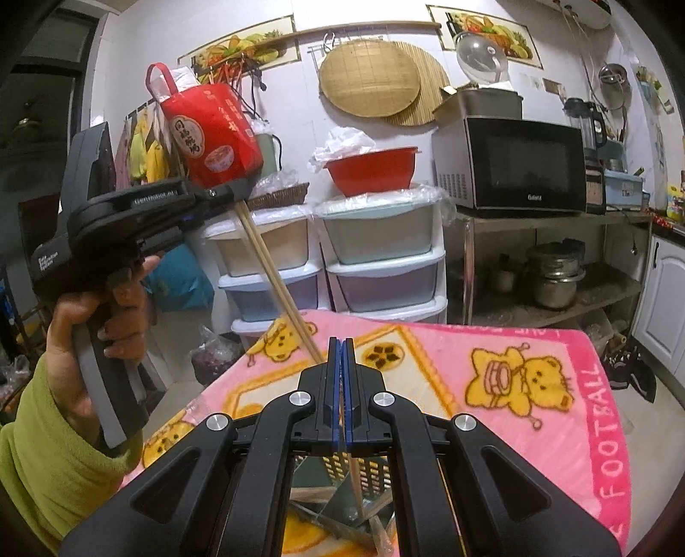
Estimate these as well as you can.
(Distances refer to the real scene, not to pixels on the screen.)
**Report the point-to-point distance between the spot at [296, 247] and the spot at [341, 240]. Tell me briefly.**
About 139 millimetres.

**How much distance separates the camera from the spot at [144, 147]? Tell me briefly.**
818 millimetres from the camera.

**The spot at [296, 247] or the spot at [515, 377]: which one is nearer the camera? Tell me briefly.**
That would be the spot at [515, 377].

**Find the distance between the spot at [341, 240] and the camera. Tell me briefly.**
Depth: 708 millimetres.

